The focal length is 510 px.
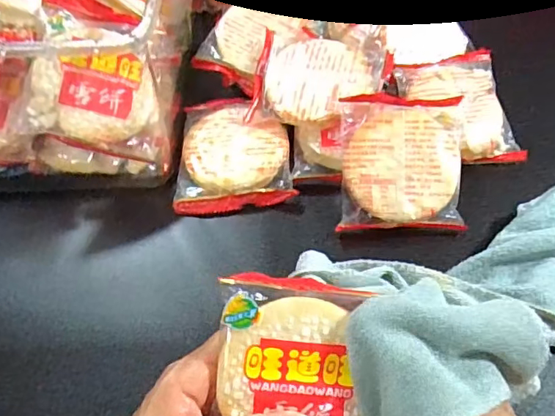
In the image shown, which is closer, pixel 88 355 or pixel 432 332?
pixel 432 332

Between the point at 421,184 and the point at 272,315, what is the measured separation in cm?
16.3

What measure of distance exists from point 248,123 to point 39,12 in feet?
0.520

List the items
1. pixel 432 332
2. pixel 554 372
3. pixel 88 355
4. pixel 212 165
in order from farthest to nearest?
pixel 212 165 > pixel 88 355 > pixel 554 372 > pixel 432 332

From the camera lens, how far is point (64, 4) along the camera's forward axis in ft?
1.165

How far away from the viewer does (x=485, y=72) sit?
0.398m

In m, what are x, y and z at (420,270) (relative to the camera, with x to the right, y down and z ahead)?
(0.088, 0.039, 0.310)

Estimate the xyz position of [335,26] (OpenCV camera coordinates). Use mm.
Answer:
(48, -151, 420)

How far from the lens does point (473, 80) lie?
393 mm

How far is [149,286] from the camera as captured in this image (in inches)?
13.99

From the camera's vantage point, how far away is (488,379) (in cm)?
23.3

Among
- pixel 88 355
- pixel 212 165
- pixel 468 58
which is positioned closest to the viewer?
pixel 88 355

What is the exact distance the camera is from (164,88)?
1.229 ft

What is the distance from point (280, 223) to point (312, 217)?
24 mm

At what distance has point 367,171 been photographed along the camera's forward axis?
0.348 metres

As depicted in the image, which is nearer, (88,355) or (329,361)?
(329,361)

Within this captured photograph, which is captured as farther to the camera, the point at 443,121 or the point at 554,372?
the point at 443,121

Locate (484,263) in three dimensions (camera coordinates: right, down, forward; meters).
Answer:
(0.130, 0.035, 0.313)

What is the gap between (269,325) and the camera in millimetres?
236

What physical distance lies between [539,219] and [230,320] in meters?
0.214

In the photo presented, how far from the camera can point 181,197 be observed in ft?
1.208

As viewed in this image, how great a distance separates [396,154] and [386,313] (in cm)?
15.2

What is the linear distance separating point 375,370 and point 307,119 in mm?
203
